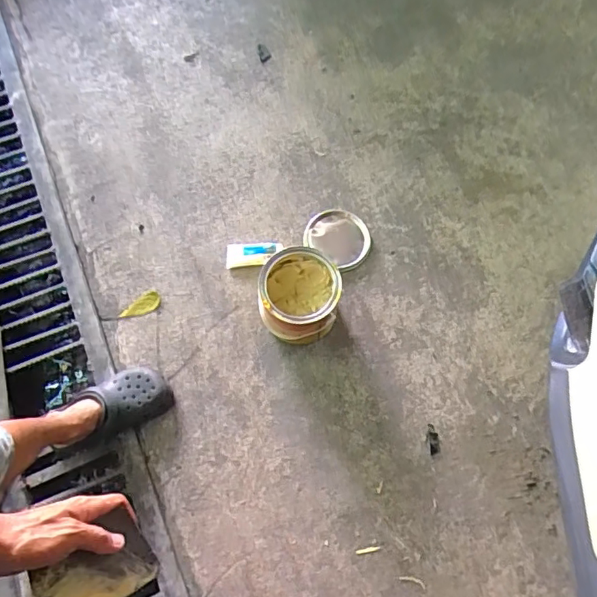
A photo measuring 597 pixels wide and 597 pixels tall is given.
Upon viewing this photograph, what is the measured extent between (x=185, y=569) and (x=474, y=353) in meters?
0.73

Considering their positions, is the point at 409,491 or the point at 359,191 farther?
the point at 359,191

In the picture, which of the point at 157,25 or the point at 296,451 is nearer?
the point at 296,451

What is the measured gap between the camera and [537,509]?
1.02 meters

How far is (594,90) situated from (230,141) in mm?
952

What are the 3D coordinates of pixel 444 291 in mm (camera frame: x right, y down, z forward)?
(329, -15, 1174)

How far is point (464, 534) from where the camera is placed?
1005 millimetres

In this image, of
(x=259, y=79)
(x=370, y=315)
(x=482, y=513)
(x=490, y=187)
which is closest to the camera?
(x=482, y=513)

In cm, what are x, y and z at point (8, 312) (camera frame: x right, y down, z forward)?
(-69.7, 3.4, 125.4)

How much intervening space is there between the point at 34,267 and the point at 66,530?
36.36 inches

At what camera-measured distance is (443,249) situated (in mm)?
1197

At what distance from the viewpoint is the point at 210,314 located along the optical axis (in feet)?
3.79

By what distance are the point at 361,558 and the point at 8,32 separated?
170.5 cm

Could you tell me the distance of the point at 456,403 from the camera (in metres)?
1.08

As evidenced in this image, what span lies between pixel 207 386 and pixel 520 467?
26.01 inches

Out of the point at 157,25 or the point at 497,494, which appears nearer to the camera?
the point at 497,494

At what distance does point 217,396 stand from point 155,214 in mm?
466

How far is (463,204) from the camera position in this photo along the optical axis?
1.25 metres

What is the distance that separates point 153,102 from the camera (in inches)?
52.72

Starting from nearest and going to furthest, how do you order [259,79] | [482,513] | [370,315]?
[482,513] < [370,315] < [259,79]

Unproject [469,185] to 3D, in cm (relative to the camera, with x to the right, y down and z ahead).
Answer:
(41.8, -27.5, 127.1)

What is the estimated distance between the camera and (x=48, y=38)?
1.53 metres

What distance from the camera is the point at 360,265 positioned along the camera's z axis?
1185 millimetres
